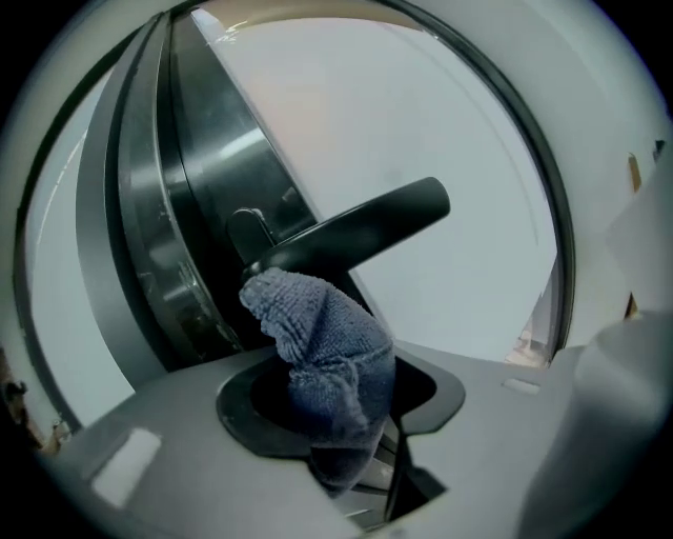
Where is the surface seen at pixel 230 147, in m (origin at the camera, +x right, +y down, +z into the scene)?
(-0.102, -0.114, 0.113)

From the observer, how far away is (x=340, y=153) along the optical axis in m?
0.131

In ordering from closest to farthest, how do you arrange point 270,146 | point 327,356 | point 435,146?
1. point 327,356
2. point 270,146
3. point 435,146

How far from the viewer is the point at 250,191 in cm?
11.9

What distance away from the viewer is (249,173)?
0.353ft

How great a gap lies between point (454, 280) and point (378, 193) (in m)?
0.130

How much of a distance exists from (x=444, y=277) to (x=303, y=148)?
19.3cm

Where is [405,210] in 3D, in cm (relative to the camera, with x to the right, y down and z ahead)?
(3.4, -2.9, 7.4)

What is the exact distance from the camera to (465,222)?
6.28 inches

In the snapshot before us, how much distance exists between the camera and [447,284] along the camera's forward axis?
156 millimetres

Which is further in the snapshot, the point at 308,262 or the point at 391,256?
the point at 391,256

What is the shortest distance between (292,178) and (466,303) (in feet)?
0.769

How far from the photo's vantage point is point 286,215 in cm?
11.5

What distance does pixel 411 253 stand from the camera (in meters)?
0.146

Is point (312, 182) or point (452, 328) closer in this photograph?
point (312, 182)

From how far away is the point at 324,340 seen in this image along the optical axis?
7.5 cm

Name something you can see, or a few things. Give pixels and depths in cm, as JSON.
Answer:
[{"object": "handle", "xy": [357, 226], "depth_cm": 8.6}]

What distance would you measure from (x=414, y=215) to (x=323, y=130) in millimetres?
131
